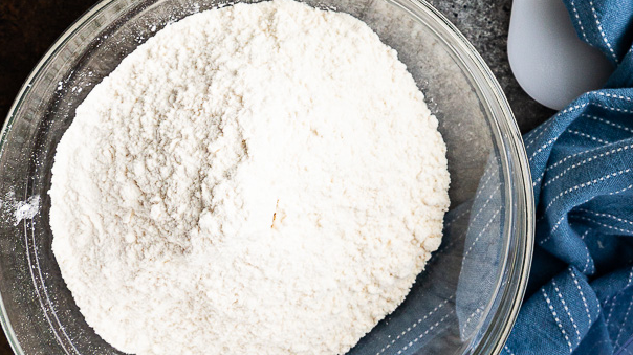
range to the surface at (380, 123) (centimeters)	48
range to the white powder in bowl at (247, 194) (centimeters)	44
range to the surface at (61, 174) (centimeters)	48
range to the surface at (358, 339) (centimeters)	49
